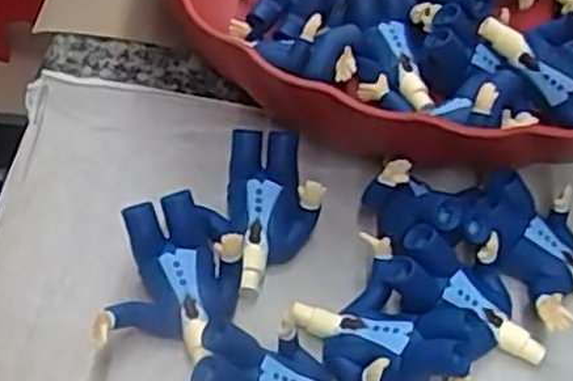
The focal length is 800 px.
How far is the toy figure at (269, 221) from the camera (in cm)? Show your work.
Endpoints: (257, 130), (257, 294)
Physical span ≈ 5.6 cm
Span in the image = 294 - 130 = 164 px
Distance from the camera = focal length · physical span / span in the image = 800 · 5.6 / 164 = 27.3 cm
